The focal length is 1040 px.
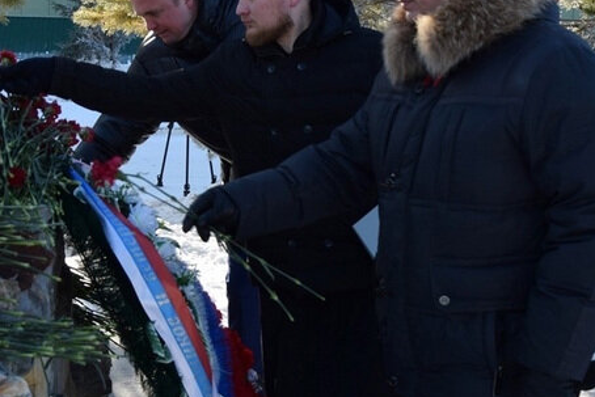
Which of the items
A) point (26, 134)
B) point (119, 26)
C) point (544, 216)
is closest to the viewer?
point (544, 216)

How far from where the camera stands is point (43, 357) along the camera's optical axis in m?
2.41

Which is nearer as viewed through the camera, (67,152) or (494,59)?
(494,59)

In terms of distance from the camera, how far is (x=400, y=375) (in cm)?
260

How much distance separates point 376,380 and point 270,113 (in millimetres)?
892

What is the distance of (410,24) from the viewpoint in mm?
2658

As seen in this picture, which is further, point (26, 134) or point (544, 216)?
point (26, 134)

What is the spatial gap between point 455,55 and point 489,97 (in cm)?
13

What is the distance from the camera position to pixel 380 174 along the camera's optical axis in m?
2.65

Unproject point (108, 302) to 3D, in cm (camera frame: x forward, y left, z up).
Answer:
(316, 58, -31)

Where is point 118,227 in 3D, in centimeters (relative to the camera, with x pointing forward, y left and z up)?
(283, 49, -8)

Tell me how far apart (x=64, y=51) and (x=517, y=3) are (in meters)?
21.8

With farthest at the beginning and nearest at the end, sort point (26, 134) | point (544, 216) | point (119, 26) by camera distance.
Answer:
point (119, 26) → point (26, 134) → point (544, 216)

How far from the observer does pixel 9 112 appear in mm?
3083

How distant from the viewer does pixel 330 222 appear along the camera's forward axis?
3.15m

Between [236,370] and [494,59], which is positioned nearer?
[494,59]

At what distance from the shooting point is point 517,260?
242 cm

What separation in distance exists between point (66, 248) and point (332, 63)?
111 cm

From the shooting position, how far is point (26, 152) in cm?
287

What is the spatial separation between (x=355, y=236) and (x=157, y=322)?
70 cm

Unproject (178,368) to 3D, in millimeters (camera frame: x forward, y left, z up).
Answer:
(2808, 320, -459)

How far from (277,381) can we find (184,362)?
2.25 feet

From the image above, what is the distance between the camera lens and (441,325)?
2.47 meters
